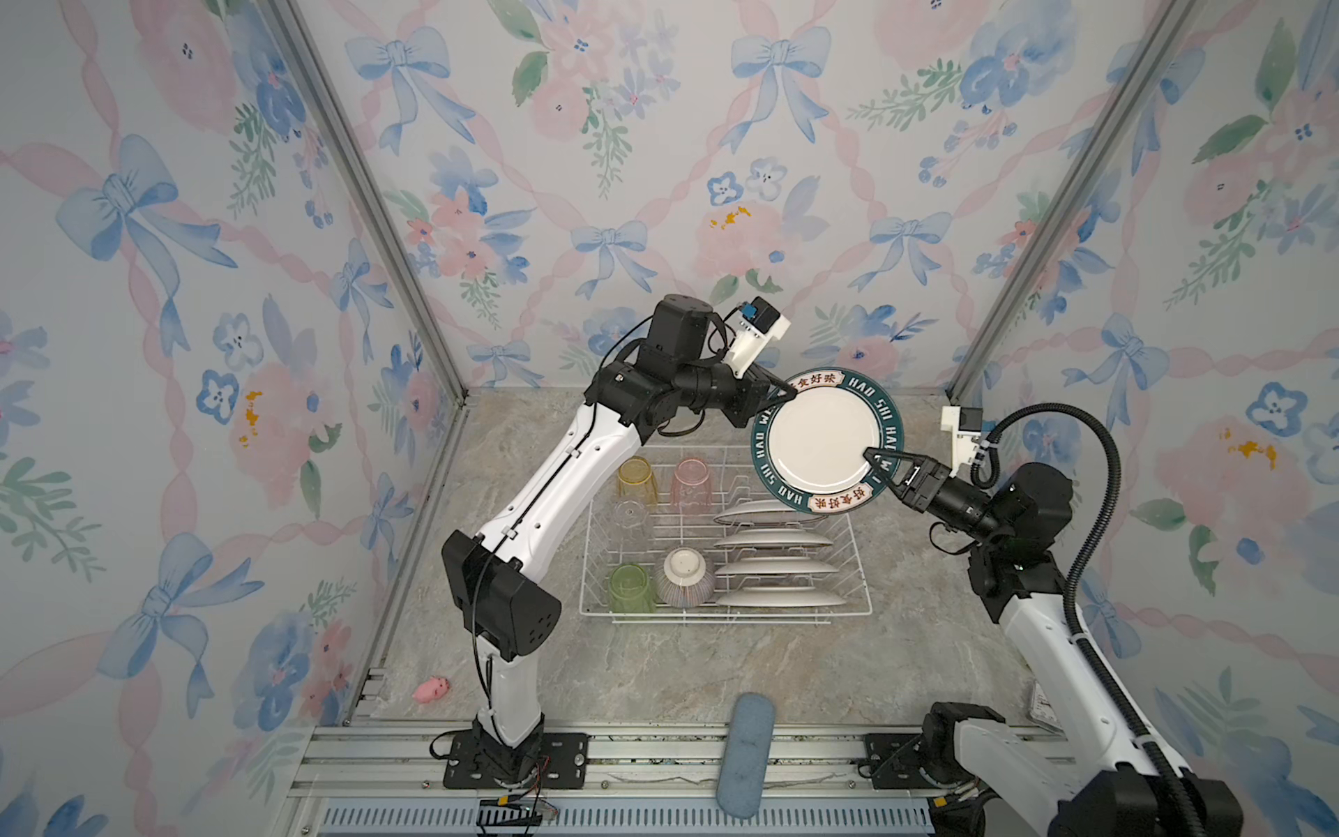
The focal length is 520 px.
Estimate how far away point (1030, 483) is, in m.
0.563
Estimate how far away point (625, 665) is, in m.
0.844
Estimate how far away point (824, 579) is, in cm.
92.4
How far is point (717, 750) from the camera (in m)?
0.771
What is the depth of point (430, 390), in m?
1.164
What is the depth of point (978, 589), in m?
0.590
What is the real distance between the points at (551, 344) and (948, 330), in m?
0.871
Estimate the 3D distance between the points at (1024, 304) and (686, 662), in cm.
94.5
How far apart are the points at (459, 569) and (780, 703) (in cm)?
56.8
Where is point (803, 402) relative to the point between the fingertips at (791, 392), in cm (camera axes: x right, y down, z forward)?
1.6, 1.3, 0.1
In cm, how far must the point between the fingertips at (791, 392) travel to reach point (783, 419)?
3.8
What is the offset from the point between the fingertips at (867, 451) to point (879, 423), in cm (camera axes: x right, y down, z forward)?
1.2, -3.7, -1.2
